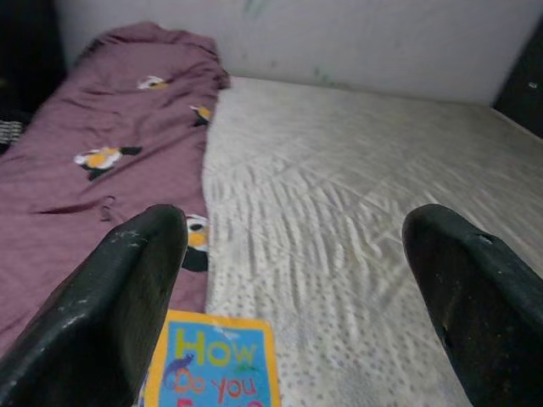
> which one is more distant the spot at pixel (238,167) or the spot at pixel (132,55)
the spot at pixel (132,55)
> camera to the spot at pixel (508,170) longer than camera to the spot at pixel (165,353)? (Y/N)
Y
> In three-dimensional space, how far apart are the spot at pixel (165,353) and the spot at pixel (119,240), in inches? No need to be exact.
about 15 inches
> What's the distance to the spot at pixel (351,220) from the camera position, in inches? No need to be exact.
about 29 inches
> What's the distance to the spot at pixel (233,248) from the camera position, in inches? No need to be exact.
about 24 inches
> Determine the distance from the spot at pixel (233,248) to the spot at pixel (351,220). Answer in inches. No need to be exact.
about 10 inches
